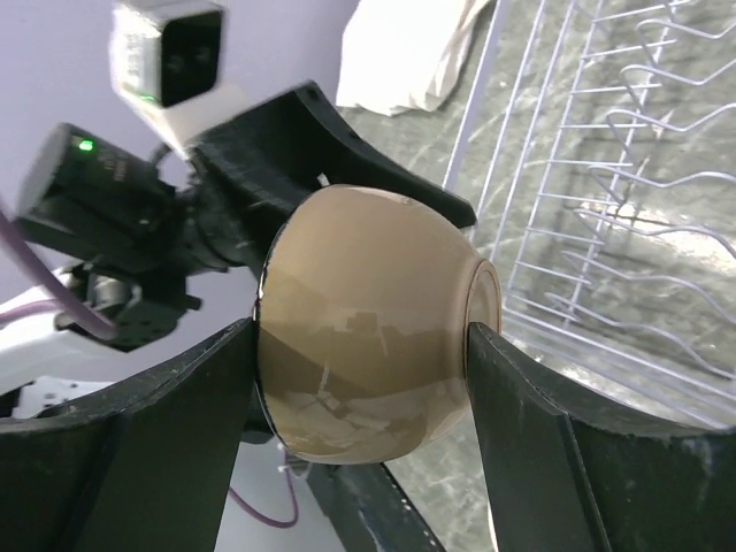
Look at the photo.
| pixel (40, 100) distance from lens (millimetres) | 582 |
| pixel (393, 529) depth from viewpoint (millimetres) | 483 |
| estimated depth of the tan bowl at (368, 345) (millimetres) | 137 |
| camera distance pixel (332, 40) minus pixel (413, 515) (millimetres) | 267 |
